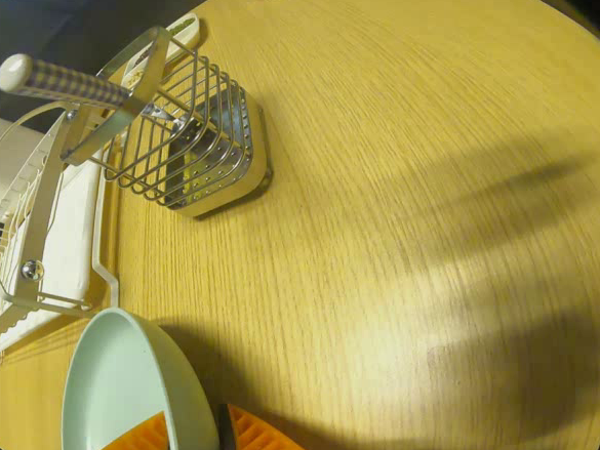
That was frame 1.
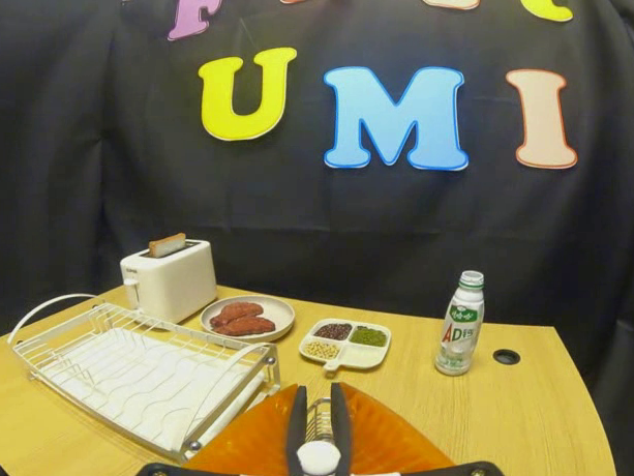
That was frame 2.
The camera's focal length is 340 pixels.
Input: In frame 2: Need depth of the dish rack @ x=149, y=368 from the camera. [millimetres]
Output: approximately 459 mm
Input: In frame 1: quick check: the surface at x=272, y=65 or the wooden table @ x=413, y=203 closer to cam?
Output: the wooden table @ x=413, y=203
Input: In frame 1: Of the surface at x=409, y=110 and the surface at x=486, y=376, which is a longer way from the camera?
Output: the surface at x=409, y=110
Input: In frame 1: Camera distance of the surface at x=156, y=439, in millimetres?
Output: approximately 87 mm
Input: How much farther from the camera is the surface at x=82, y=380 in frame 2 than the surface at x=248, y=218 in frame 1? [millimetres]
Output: 200 mm
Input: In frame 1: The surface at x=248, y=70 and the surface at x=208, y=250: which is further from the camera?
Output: the surface at x=248, y=70
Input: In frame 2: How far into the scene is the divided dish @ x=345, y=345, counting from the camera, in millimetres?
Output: approximately 567 mm
